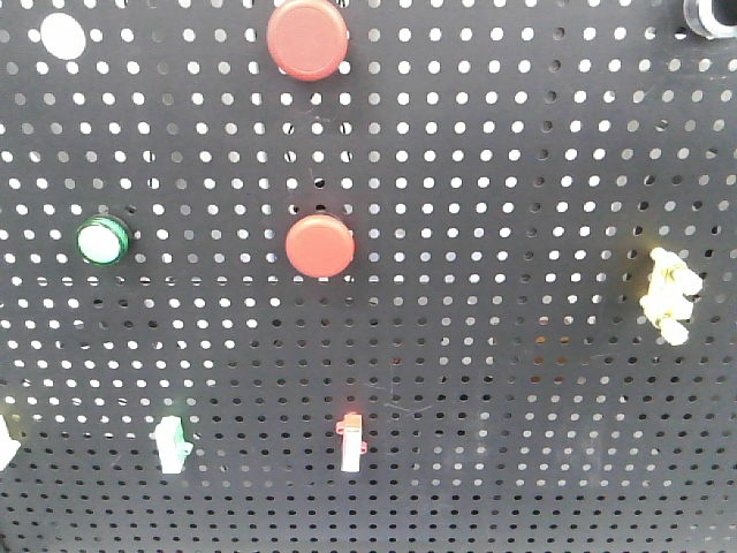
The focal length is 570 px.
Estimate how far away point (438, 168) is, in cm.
32.3
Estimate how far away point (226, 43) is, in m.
0.295
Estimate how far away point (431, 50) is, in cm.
29.7
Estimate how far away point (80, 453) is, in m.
0.419
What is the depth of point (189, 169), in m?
0.322
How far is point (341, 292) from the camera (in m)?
0.359
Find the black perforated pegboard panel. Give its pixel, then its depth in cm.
(276, 275), 35.3 cm
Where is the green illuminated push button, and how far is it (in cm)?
(100, 241), 32.9 cm
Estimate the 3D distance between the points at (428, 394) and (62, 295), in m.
0.249
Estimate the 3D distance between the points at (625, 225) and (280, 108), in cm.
21.4
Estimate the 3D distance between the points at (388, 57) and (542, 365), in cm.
22.6
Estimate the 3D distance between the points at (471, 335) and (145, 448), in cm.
25.2
